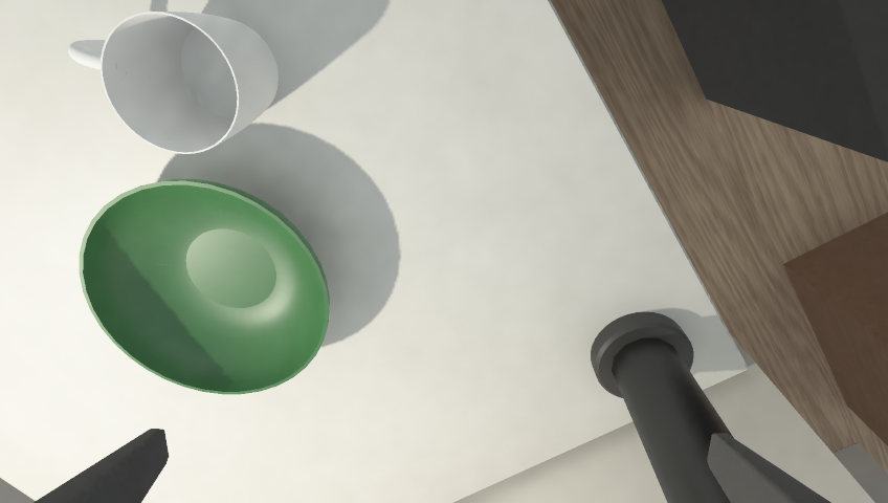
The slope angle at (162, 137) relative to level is 90°.
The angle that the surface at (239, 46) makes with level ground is 89°.
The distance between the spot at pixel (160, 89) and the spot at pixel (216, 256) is 14.8 cm.
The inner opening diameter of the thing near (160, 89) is 7.8 cm.
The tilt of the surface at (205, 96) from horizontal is 0°.
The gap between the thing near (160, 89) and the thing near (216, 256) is 3.1 cm.
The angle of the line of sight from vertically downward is 26°.
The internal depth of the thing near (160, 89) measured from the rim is 8.4 cm.
